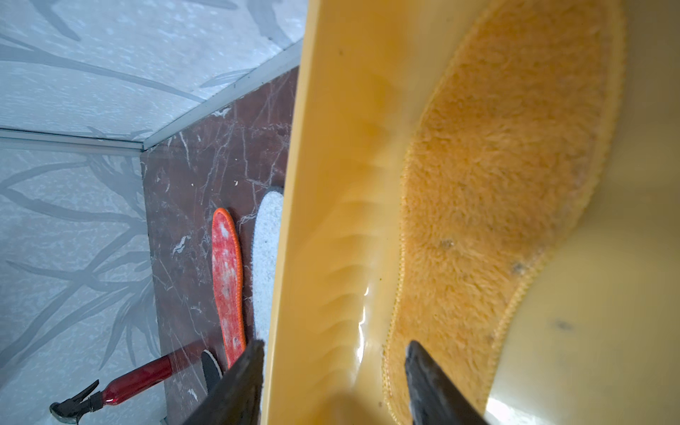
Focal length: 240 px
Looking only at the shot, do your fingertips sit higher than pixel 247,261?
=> No.
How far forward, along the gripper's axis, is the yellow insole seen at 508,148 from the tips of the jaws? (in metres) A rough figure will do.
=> 0.05 metres.
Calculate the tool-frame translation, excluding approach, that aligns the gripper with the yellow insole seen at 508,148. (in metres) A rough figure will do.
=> 0.08 metres to the right, 0.06 metres up.
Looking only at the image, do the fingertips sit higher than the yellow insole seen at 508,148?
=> No.
